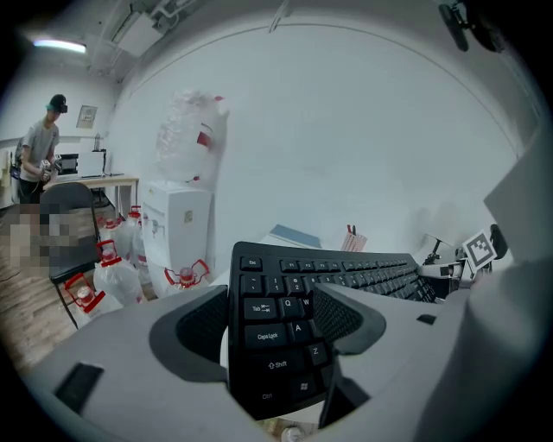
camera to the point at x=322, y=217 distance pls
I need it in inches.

23.2 inches

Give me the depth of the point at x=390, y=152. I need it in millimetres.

443 millimetres

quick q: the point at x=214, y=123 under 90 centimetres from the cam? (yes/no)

yes

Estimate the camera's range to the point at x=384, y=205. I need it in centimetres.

50.1 centimetres

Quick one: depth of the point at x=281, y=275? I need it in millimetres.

103 millimetres

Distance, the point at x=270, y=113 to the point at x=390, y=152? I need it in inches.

24.2 inches

